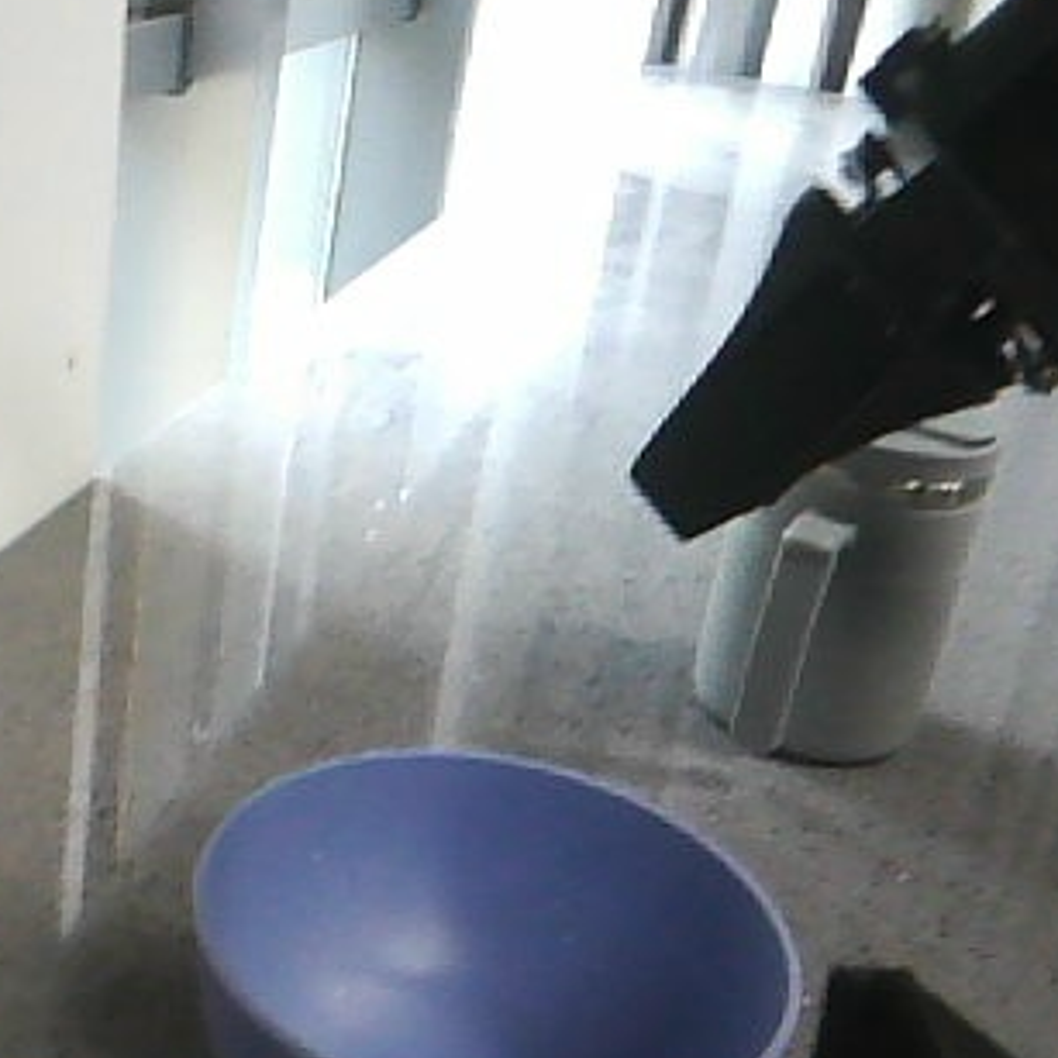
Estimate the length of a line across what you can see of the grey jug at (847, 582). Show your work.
Physical size ≈ 8.1 cm
Opposite edges: (731, 547), (949, 614)
Size in pixels = √((949 - 731)² + (614 - 547)²) = 228 px
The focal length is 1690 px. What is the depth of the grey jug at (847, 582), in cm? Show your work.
Depth = focal length · physical size / size in pixels = 1690 · 8.1 / 228 = 60.0 cm
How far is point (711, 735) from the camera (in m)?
0.64
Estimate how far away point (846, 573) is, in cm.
59.9
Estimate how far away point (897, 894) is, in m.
0.56
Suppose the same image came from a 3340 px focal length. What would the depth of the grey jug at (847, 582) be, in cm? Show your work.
Depth = focal length · physical size / size in pixels = 3340 · 8.1 / 228 = 118.7 cm
